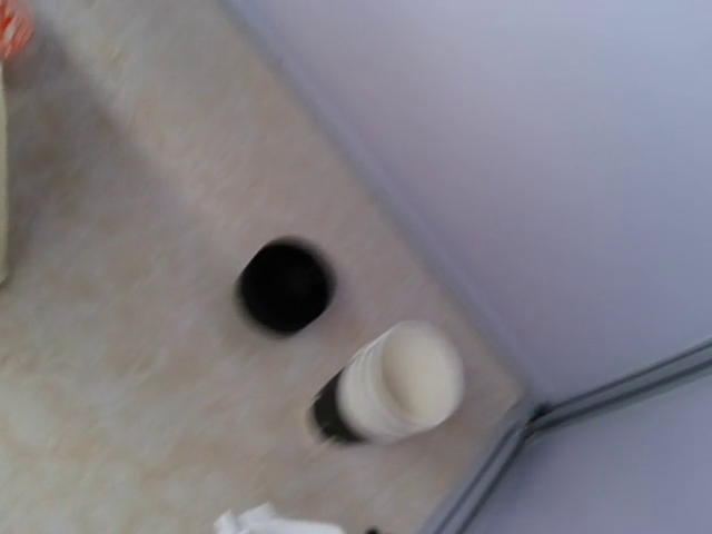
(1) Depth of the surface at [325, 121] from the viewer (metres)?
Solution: 0.800 m
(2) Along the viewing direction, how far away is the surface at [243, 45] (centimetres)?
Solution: 78.8 cm
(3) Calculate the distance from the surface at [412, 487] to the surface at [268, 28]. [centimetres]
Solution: 66.3 cm
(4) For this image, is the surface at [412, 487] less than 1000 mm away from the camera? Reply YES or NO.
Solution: YES
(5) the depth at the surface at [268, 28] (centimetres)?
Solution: 80.6 cm
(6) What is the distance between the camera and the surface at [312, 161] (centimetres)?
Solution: 75.2 cm
